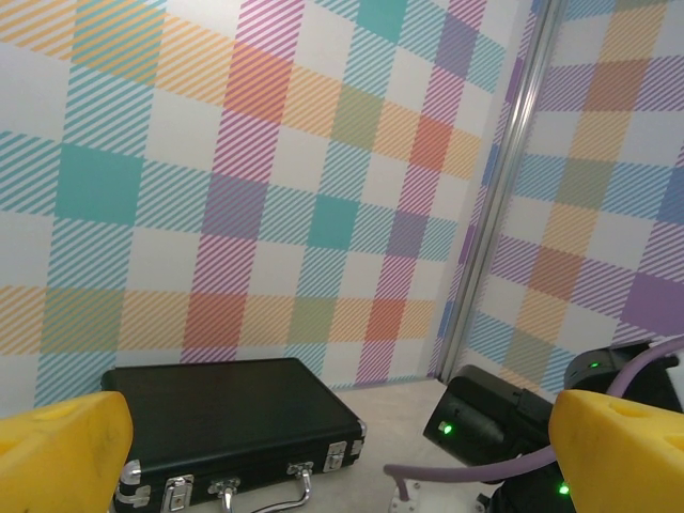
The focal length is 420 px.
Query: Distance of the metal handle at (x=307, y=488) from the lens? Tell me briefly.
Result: About 48.3 cm from the camera.
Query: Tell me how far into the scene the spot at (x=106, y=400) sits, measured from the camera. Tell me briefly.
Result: 8.6 cm, roughly.
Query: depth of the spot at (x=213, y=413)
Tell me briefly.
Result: 50.2 cm, roughly.
